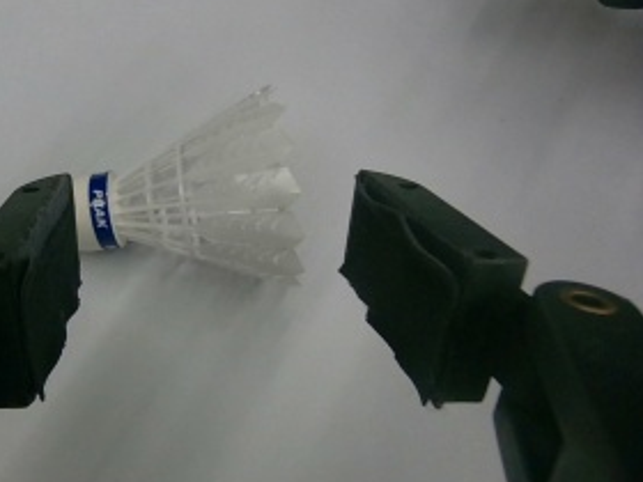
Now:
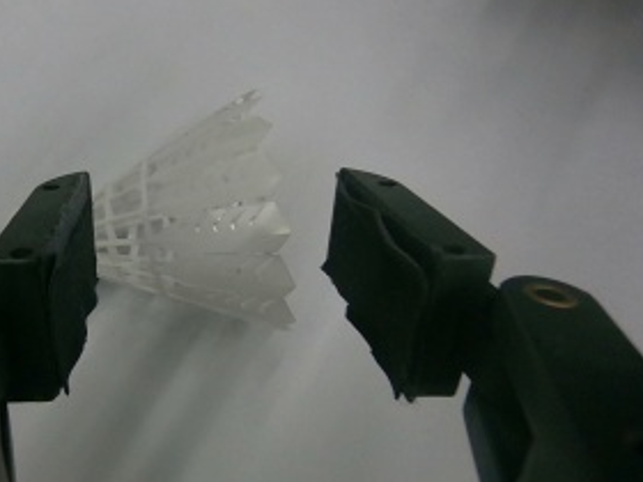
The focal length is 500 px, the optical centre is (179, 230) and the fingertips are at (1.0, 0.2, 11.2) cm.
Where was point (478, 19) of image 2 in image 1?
[465, 38]
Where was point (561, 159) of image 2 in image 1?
[541, 157]
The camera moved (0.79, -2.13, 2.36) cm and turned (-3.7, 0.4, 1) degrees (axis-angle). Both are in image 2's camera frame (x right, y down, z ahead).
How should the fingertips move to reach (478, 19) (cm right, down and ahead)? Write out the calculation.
Same point in image 1: (465, 38)
Lens distortion: small
Without the rotation = (465, 38) rotated by (3.7, -0.4, -1) degrees = (465, -4)
Parallax in y = -4 − 19 = -23 px
Pixels from centre = -4 − 230 = -234 px
Depth = (focal length × move down − pixels from centre × move ahead) / parallax = (500 × (-2.13) − (-234) × 2.36) / (-23) = (-1065 − (-552.24)) / (-23) = -512.76 / (-23) = 22.3 cm
Right of the camera ≈ 13.5 cm
Down from the camera ≈ -9.5 cm
Offset = (right, down, depth) − fingertips = (13.5, -9.5, 22.3) − (1.0, 0.2, 11.2) = (12.5, -9.7, 11.1) cm
Would the fingertips close on that exact spot? no
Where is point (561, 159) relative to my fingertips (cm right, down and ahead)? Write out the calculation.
Same point in image 1: (541, 157)
Lens distortion: small
Without the rotation = (541, 157) rotated by (3.7, -0.4, -1) degrees = (538, 118)
Parallax in y = 118 − 159 = -41 px
Pixels from centre = 118 − 230 = -112 px
Depth = (focal length × move down − pixels from centre × move ahead) / parallax = (500 × (-2.13) − (-112) × 2.36) / (-41) = (-1065 − (-264.32)) / (-41) = -800.68 / (-41) = 19.5 cm
Right of the camera ≈ 15.1 cm
Down from the camera ≈ -2.8 cm
Offset = (right, down, depth) − fingertips = (15.1, -2.8, 19.5) − (1.0, 0.2, 11.2) = (14.1, -3.0, 8.3) cm
Would the fingertips close on that exact spot? no
